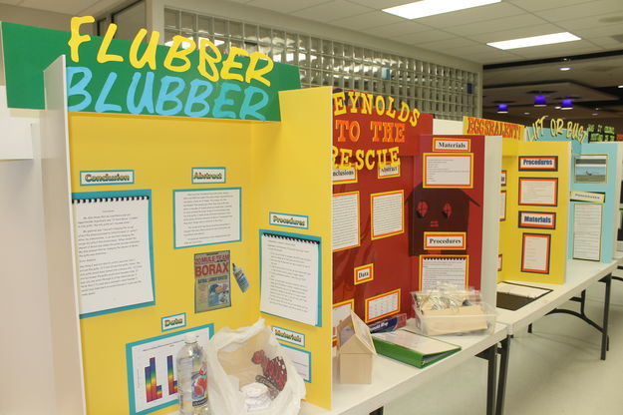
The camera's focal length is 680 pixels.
(1) In this picture, how far from the camera is the yellow trifold display board @ (262, 205)?
Solution: 2.02 metres
(2) Does the cardboard box @ (355, 351) stretch wider than 0.07 metres?
Solution: yep
(3) How far is the red display board @ (401, 207) from where the picture was taken?
Solution: 2.47 metres
(4) Can you estimate how wide the yellow trifold display board @ (262, 205) actually is?
Solution: 0.99 metres
